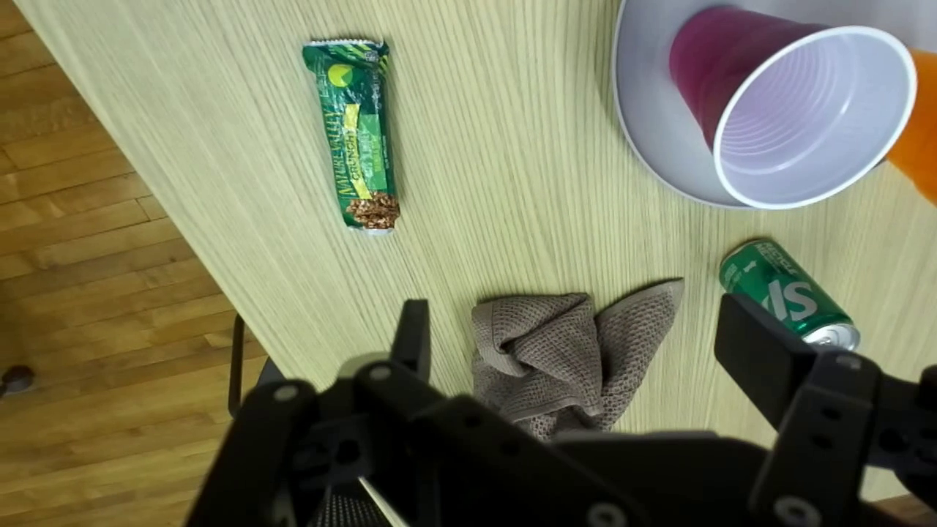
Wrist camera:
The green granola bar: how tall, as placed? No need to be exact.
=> approx. 3 centimetres
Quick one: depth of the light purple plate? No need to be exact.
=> approx. 37 centimetres
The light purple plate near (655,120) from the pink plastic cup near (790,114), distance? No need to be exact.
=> approx. 8 centimetres
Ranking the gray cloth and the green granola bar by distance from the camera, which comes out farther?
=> the gray cloth
